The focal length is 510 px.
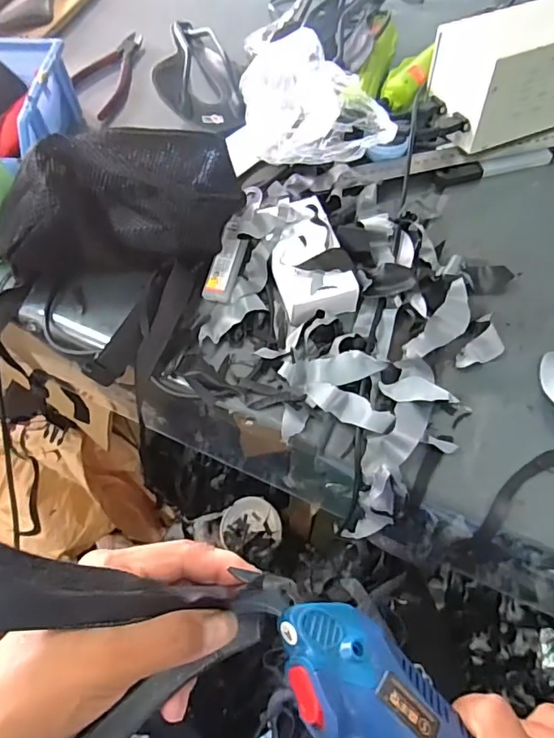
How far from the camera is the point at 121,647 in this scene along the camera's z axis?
7.94 inches

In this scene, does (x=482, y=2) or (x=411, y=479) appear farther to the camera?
(x=482, y=2)

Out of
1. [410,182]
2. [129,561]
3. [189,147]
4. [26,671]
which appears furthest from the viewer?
[410,182]

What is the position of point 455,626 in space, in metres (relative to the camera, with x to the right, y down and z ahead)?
(0.326, 0.473, 0.930)

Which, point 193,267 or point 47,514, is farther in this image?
point 47,514

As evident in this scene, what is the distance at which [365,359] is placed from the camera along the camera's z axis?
43.1 cm

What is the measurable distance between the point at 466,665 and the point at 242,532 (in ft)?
1.51

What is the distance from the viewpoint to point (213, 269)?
48.5 centimetres

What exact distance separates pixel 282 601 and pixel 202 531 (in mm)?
802

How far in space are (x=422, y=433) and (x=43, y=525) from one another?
918 mm

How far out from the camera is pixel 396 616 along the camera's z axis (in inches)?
18.53

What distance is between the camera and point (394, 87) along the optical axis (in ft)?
1.88

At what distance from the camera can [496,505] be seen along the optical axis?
395 mm

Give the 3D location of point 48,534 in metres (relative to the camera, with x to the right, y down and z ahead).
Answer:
(-0.480, 0.347, 1.046)

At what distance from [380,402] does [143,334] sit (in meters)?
0.21

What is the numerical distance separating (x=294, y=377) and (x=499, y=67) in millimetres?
347

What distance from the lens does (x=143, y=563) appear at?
22.8 cm

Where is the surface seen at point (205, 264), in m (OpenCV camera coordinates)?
(-0.070, -0.101, 0.497)

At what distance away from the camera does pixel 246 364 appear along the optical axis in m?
0.46

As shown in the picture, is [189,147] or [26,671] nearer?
[26,671]

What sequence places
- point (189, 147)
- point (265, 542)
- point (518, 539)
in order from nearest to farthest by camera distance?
point (518, 539), point (189, 147), point (265, 542)

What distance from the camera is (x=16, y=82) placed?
599 millimetres

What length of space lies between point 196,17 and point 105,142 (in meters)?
0.44
